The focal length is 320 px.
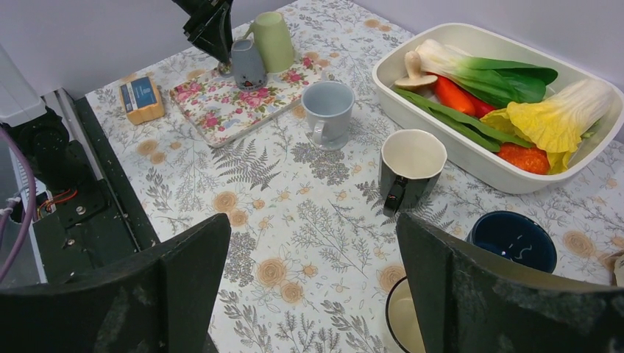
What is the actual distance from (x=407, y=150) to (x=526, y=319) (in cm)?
39.3

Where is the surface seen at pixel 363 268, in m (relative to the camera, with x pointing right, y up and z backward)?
(0.068, -0.124, -0.443)

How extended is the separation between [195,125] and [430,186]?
0.455 meters

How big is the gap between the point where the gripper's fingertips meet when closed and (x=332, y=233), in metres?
0.336

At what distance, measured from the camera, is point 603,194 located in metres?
0.485

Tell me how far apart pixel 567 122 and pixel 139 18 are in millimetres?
871

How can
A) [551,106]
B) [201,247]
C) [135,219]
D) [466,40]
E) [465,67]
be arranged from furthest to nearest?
[466,40], [465,67], [135,219], [551,106], [201,247]

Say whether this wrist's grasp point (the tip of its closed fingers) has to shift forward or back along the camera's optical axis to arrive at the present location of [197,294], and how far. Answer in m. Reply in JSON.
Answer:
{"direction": "back", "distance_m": 0.040}

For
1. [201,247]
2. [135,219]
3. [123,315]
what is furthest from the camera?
[135,219]

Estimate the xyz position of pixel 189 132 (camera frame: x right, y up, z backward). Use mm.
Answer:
(-246, 94, -621)

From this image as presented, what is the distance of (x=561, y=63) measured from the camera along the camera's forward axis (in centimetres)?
53.2

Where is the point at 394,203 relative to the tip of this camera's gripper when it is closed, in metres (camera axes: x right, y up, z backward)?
(0.098, -0.010, -0.242)

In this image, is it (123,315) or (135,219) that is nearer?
(123,315)

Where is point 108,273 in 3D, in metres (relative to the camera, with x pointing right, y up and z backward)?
(-0.051, -0.023, -0.078)

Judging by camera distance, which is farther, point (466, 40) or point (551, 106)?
point (466, 40)

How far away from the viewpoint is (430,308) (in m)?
0.108

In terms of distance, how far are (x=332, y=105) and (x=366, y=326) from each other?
35.1cm

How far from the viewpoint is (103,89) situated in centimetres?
72.0

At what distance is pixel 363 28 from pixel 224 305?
0.706m

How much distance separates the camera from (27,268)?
1.583 ft

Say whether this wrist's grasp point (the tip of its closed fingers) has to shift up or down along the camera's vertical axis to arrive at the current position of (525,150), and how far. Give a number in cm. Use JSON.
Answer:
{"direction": "up", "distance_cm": 6.1}

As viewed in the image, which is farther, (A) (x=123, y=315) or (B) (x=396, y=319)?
(B) (x=396, y=319)

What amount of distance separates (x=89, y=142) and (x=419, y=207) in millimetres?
640

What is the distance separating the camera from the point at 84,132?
648 millimetres

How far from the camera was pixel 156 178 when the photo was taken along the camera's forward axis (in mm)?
560

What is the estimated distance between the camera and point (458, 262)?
0.087m

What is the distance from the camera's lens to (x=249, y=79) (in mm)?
666
